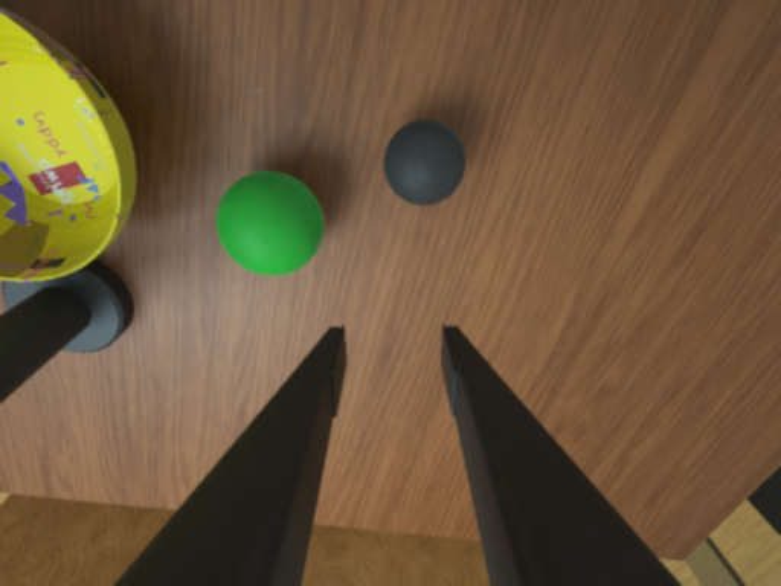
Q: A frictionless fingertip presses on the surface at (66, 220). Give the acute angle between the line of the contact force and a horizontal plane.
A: 40°.
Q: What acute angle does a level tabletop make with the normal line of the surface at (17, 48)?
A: 41°.
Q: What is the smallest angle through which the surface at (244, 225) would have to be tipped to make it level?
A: 23°.
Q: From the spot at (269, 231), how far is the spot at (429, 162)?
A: 10.9 centimeters.
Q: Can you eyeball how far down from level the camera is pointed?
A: 62°.
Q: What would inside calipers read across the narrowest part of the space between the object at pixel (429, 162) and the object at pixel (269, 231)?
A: 5.0 centimeters.
